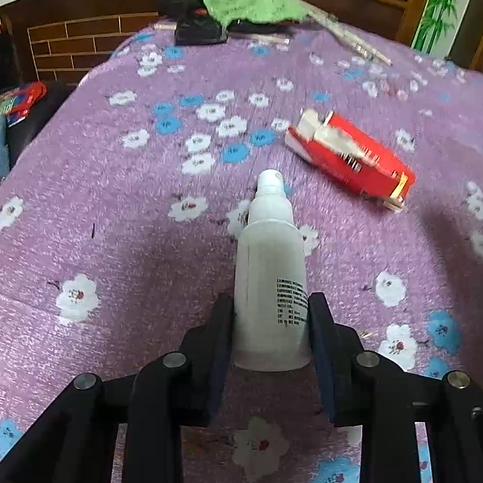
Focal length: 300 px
Input: How wide does the hand have to open to take the white spray bottle? (in centimetres) Digits only.
Output: 2.9
Input: What's the depth of the purple flowered tablecloth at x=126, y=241 in this frame? (in centimetres) Digits only.
Output: 14.6
Input: How distant is the torn red box at x=349, y=162 from the white spray bottle at x=271, y=270? (in centimetres) Digits only.
Output: 8.4
